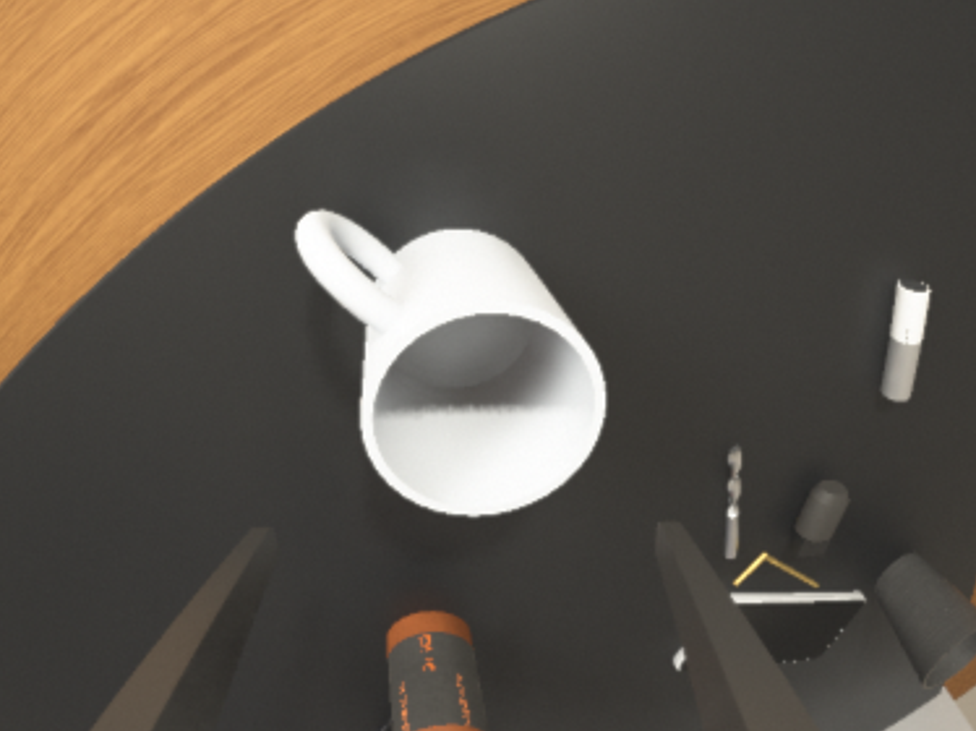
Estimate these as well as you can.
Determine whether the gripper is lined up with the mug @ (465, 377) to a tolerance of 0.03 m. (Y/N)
Y
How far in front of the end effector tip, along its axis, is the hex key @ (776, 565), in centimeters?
18.1 cm
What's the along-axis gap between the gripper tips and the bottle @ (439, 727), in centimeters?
7.2 cm
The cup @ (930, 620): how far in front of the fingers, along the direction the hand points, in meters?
0.148 m
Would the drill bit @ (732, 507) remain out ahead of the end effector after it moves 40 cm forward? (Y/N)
N
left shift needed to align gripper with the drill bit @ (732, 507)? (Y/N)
N
